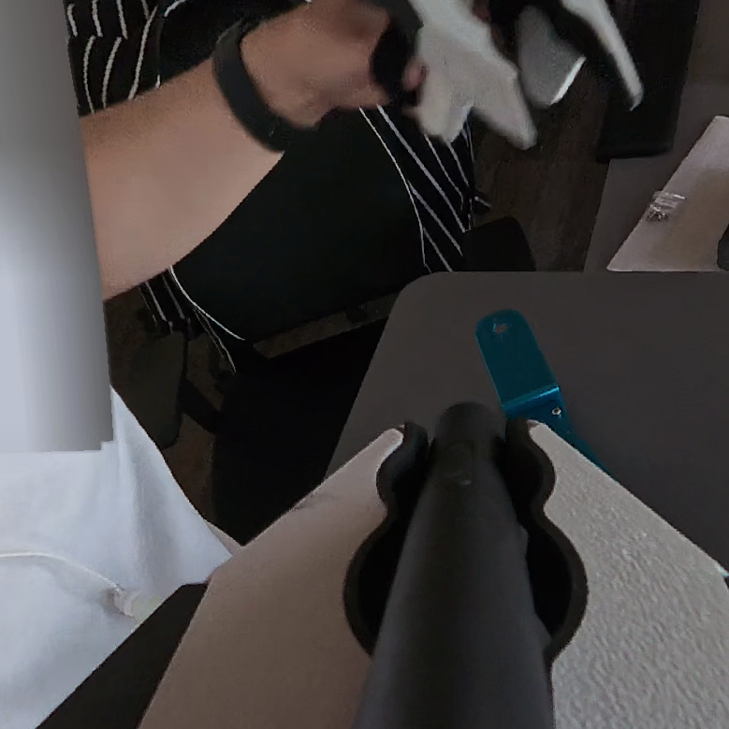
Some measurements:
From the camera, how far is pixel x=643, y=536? Approximately 9.5 centimeters
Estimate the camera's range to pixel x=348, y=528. Approximately 10.3 centimeters
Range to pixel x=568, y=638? Approximately 8.0 centimeters
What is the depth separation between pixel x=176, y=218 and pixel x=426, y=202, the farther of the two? Approximately 78.0 centimeters
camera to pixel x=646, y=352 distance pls Approximately 38.5 centimeters
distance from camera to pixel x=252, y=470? Approximately 125.2 centimeters
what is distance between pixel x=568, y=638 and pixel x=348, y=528 Approximately 3.5 centimeters
